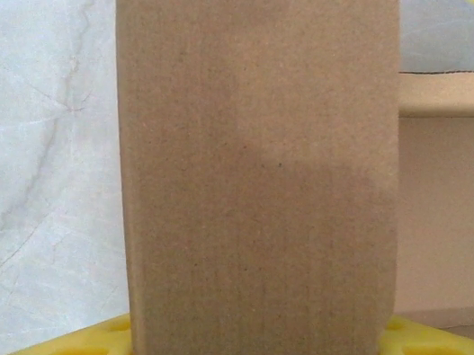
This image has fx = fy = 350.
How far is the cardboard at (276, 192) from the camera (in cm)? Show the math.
Actual size ≈ 4.4 cm
Opposite edges: (123, 192), (396, 192)
Size in pixels = 396 - 123 = 273 px
Distance from the camera = focal length · actual size / size in pixels = 350 · 4.4 / 273 = 5.6 cm
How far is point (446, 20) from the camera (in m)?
0.225
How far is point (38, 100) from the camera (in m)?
0.195
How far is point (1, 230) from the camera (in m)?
0.196
